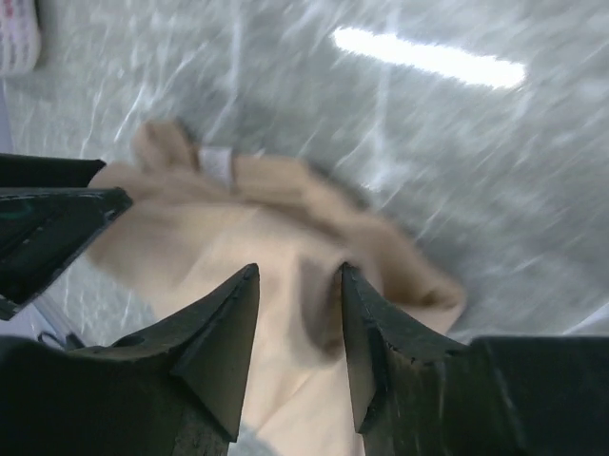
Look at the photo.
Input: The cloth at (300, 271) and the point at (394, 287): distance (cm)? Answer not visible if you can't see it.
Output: About 5.6 centimeters.
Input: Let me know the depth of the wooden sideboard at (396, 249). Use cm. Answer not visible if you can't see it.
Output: not visible
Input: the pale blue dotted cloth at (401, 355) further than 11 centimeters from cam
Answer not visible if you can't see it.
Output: not visible
